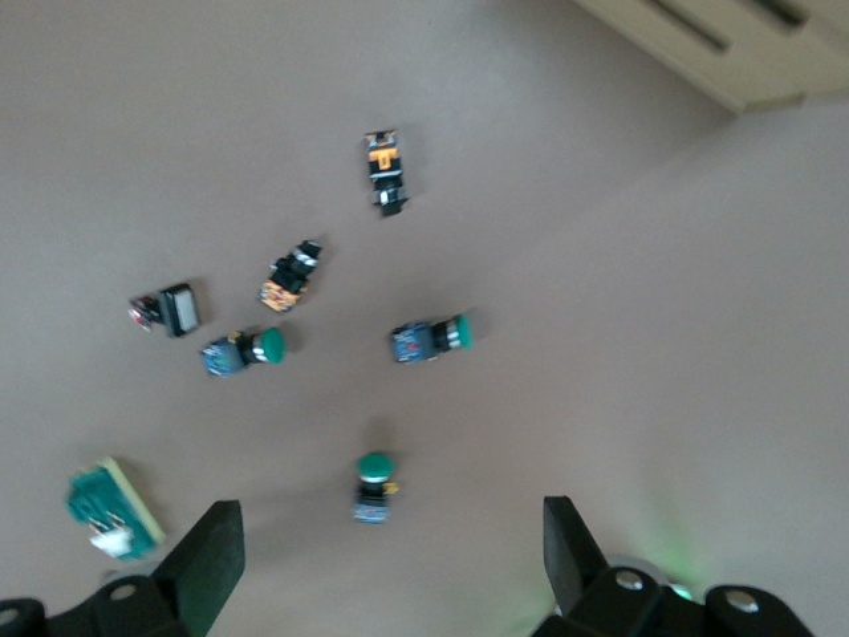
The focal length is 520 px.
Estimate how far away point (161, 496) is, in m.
0.62
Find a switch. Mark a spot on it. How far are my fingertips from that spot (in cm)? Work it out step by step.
Where the fingertips would meet: pixel (393, 507), depth ≈ 16.4 cm
Switch: pixel (109, 511), depth ≈ 57.6 cm
Ahead = object depth − fingertip depth = 57.6 − 16.4 = 41.2 cm
Right of the fingertips ≈ -35.0 cm
Down from the fingertips ≈ 15.7 cm
Distance = √(ahead² + right² + down²) = √(41.2² + (-35.0)² + 15.7²) = 56.3 cm
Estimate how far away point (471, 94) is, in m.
0.48
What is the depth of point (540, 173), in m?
0.51
